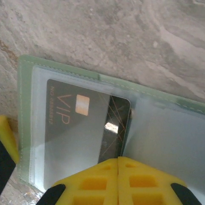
How far is the card holder seen at (x=192, y=141) from where the picture was taken in cm? Just the number.
7.8
Need depth of the spot at (x=121, y=187) from the camera. Use cm. Just the number.
6.1
depth check: the spot at (x=122, y=68) beyond the credit card seen at (x=73, y=133)?
no
Is the spot at (x=171, y=127) nearer to the camera than the spot at (x=0, y=150), or the other way round?
spot at (x=171, y=127)
Would the spot at (x=9, y=140) be more than 7 centimeters from the camera in this shot?
yes
Can you tell how far the spot at (x=55, y=42) is from the camera in cm? Just the number.
10.9
how far is the credit card seen at (x=73, y=133) from the card holder seen at (x=192, y=141) in real life
Use cm. Just the number.
7.1
